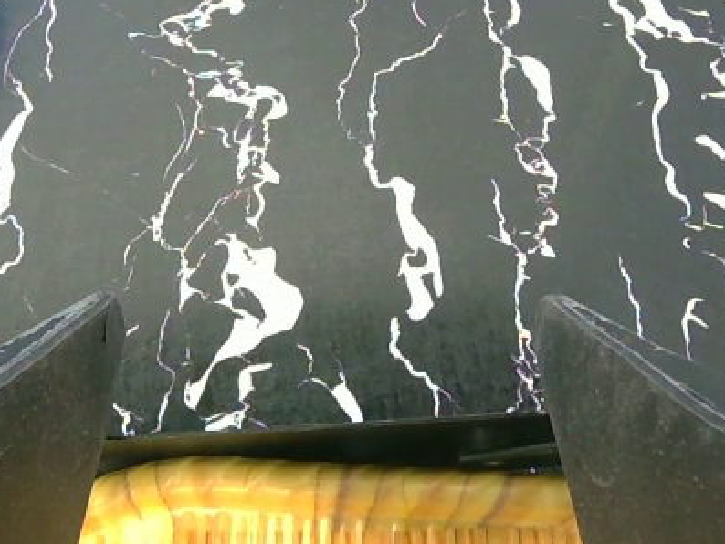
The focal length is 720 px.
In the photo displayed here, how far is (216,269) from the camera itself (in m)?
0.236

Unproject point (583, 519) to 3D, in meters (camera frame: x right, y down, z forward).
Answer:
(0.038, 0.042, 0.127)

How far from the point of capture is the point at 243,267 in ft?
0.775

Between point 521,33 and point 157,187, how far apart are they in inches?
5.94

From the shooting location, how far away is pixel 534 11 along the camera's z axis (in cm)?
28.0

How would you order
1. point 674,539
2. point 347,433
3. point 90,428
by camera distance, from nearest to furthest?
point 674,539 → point 90,428 → point 347,433

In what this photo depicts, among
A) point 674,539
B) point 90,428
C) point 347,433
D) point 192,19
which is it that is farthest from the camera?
point 192,19

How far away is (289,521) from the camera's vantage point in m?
0.150

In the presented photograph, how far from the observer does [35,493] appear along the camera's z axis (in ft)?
0.350

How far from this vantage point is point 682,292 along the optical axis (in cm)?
23.0

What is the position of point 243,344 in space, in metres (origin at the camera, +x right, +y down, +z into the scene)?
(-0.037, 0.022, 0.225)

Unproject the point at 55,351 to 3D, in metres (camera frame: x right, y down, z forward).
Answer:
(-0.049, 0.013, 0.113)

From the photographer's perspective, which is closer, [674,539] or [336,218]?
[674,539]

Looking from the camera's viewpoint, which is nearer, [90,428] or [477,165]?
[90,428]

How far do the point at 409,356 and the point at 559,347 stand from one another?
0.089m

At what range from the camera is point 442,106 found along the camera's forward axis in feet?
0.857

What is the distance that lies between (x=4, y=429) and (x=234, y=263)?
0.143 meters

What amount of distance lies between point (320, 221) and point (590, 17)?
138 mm

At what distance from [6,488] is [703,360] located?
0.195 meters

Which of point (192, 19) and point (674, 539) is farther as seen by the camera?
point (192, 19)

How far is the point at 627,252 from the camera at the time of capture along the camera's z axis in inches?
9.28

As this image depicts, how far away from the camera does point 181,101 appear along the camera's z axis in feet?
0.871

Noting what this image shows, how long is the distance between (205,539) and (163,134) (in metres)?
0.158
